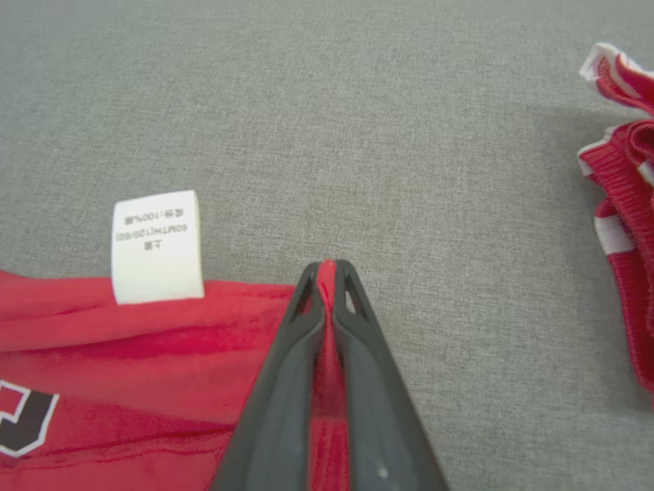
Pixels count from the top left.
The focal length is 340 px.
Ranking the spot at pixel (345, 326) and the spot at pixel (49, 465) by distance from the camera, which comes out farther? The spot at pixel (49, 465).
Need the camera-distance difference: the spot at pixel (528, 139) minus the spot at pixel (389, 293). 1.3 inches.
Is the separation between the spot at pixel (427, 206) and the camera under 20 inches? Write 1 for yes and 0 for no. 1
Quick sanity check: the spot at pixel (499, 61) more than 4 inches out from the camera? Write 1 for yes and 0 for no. 1
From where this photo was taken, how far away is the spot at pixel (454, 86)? 8.5 inches.
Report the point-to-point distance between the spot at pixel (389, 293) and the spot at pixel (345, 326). 3.5 inches.
